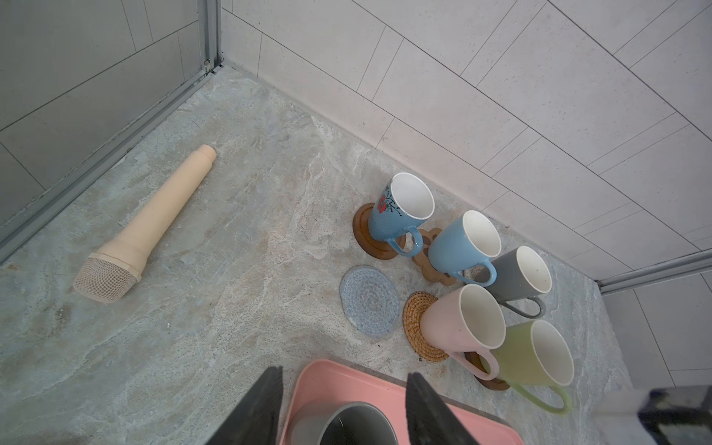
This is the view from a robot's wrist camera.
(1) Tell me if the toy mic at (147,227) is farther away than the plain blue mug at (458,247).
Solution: no
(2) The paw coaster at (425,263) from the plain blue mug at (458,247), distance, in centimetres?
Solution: 8.0 centimetres
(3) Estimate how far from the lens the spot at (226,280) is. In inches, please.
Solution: 13.3 inches
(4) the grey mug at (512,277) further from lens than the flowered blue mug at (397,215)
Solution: yes
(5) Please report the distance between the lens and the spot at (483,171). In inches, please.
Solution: 23.5 inches
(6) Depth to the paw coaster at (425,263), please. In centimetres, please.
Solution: 48.4 centimetres
